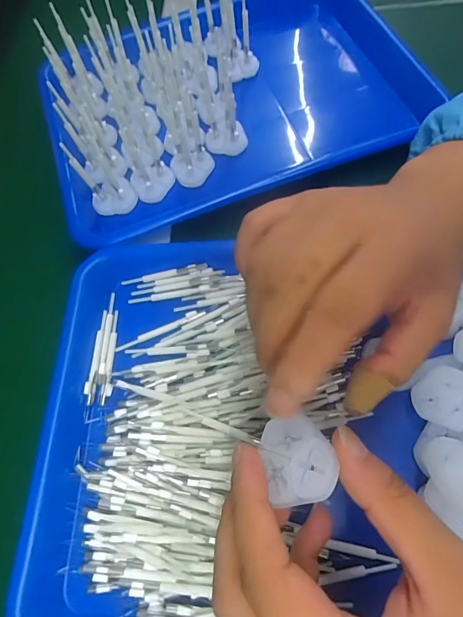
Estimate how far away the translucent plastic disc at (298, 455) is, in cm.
16.9
